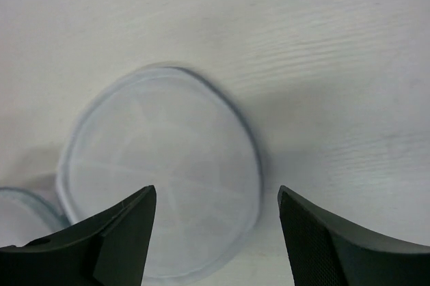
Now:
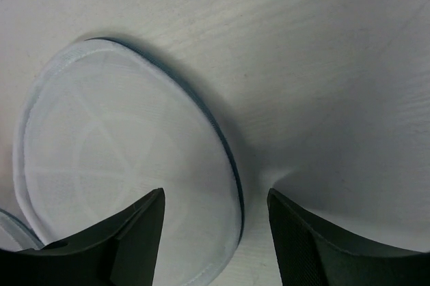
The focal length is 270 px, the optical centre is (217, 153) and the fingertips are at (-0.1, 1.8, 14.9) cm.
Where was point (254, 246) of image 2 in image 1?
[260, 242]
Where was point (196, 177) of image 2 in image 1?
[224, 180]
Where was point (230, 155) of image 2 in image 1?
[260, 163]
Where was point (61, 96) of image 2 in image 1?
[123, 104]
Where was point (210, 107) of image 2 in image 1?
[251, 125]
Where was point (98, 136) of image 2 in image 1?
[143, 139]
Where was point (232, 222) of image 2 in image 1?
[248, 220]
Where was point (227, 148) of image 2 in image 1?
[258, 157]
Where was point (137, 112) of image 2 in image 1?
[184, 123]
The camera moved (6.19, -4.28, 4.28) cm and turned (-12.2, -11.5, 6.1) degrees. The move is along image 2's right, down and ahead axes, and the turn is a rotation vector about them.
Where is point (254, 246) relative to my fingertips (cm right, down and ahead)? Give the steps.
Same point in image 1: (260, 242)
Lens distortion: small
With the camera's turn undone = (260, 242) rotated by (12.2, 11.5, -6.1) degrees = (321, 177)
Shift in y = 177 - 246 = -69 px
Pixels from centre = 177 - 153 = 24 px
Depth = (focal length * move down - pixels from centre * move ahead) / shift = (270 * (-4.28) - 24 * 4.28) / (-69) = (-1155.6 - 102.72) / (-69) = -1258.32 / (-69) = 18.2 cm
Right of the camera = (x - centre x) * depth / focal length = (254 - 217) * 18.2 / 270 = 2.5 cm
Down from the camera = (y - centre y) * depth / focal length = (246 - 153) * 18.2 / 270 = 6.3 cm
Offset = (right, down, depth) - fingertips = (2.5, 6.3, 18.2) - (-0.1, 1.8, 14.9) = (2.6, 4.5, 3.3) cm
Would closing now pinch that exact spot? no
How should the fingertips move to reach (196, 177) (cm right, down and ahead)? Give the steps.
Same point in image 1: (224, 180)
Lens distortion: small
With the camera's turn undone = (224, 180) rotated by (12.2, 11.5, -6.1) degrees = (279, 118)
Shift in x = 279 - 196 = 83 px
Pixels from centre = 279 - 217 = 62 px
Depth = (focal length * move right - pixels from centre * move ahead) / shift = (270 * 6.19 - 62 * 4.28) / 83 = (1671.3 - 265.36) / 83 = 1405.94 / 83 = 16.9 cm
Right of the camera = (x - centre x) * depth / focal length = (196 - 217) * 16.9 / 270 = -1.3 cm
Down from the camera = (y - centre y) * depth / focal length = (177 - 153) * 16.9 / 270 = 1.5 cm
Offset = (right, down, depth) - fingertips = (-1.3, 1.5, 16.9) - (-0.1, 1.8, 14.9) = (-1.2, -0.3, 2.0) cm
Would closing now pinch that exact spot? maybe
